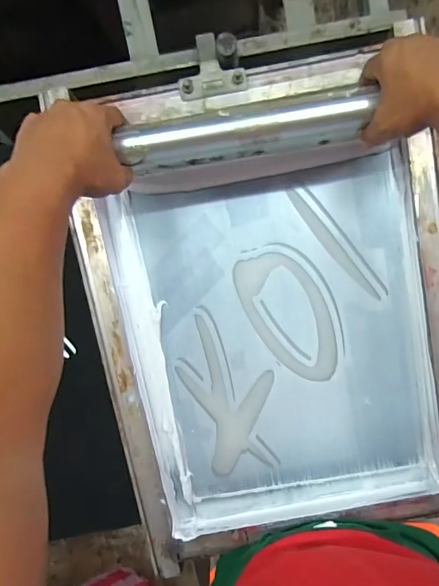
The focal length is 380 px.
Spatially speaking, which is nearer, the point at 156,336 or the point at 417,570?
the point at 417,570

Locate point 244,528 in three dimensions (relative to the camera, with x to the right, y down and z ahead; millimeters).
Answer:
(35, 344, 507)

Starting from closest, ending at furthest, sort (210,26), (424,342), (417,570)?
(417,570) < (424,342) < (210,26)

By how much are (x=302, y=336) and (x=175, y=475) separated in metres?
0.280

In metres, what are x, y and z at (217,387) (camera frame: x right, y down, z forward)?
(-0.002, 0.140, 0.539)

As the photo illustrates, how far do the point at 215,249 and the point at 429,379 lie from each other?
35.7 centimetres

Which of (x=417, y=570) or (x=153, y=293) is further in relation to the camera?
(x=153, y=293)

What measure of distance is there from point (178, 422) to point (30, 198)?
35.0 cm

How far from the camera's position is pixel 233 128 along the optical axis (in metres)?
0.421

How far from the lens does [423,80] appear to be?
32.7 cm

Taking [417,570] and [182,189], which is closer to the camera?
[417,570]

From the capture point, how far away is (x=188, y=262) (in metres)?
0.544

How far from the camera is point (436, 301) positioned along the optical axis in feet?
1.566

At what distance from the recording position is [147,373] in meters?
0.550

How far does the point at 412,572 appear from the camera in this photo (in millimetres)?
273

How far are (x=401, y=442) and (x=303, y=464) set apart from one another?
0.494 ft

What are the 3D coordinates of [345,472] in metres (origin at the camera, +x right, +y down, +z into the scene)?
(0.189, 0.269, 0.516)

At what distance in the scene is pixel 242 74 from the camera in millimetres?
505

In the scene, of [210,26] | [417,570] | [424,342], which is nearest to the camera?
[417,570]

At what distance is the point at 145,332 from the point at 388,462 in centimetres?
40.9

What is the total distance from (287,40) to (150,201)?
0.915ft

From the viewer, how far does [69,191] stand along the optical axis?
35.3cm

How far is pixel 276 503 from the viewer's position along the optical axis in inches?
20.56
